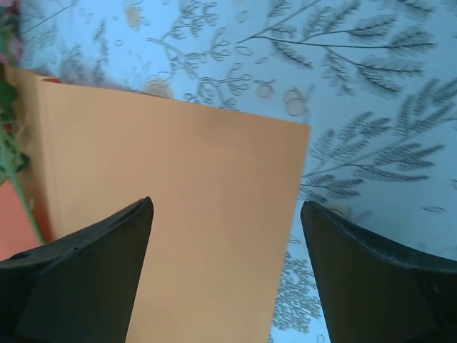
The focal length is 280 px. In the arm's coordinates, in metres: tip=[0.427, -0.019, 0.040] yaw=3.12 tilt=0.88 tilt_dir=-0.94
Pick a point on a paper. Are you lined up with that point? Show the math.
Paper: at (219, 171)
Going straight down, the gripper lands at: (253, 195)
Gap right in the picture ≈ -0.025 m
Gap up in the picture ≈ 0.011 m
Picture right, in the arm's axes = (cos(yaw), sin(yaw)) = (cos(3.12), sin(3.12)) = (-1.000, 0.022)
Picture up, in the arm's axes = (-sin(yaw), cos(yaw)) = (-0.022, -1.000)
Move = gap right × picture right + gap up × picture up = -0.025 × (-1.000, 0.022) + 0.011 × (-0.022, -1.000) = (0.025, -0.012) m
Target = tip + move = (0.427, -0.019) + (0.025, -0.012) = (0.452, -0.031) m
Distance to move = √(0.025² + (-0.012)²) = 0.028 m
Lined up (within 0.02 m)? 0.028 ≥ 0.02, so no
